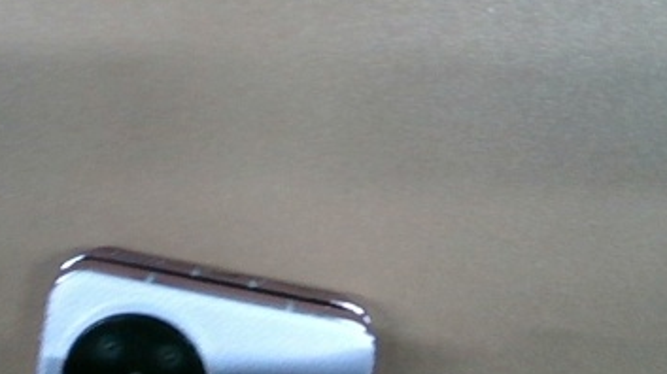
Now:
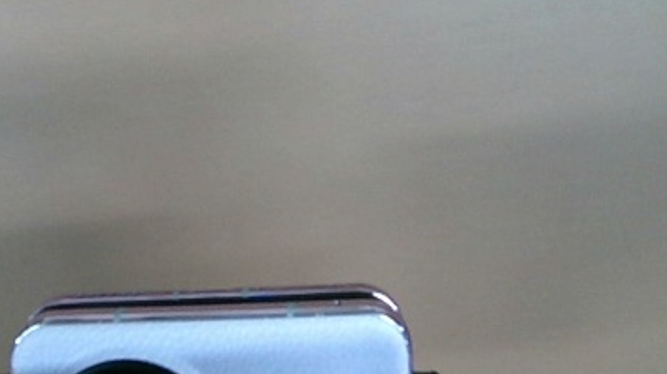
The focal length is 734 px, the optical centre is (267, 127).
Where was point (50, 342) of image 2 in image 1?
moved
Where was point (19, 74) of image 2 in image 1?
out of view
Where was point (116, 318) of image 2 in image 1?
moved
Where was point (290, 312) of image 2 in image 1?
moved
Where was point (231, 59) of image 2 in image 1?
out of view
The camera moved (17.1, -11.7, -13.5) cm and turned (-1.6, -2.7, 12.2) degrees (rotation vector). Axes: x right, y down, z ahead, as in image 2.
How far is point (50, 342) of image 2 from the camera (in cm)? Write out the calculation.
In image 1: it moved, so can't triangulate
Depth by eye ≈ 13.5 cm
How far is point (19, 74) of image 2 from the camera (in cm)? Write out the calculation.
In image 1: out of view, so can't triangulate
Depth by eye ≈ 28.4 cm
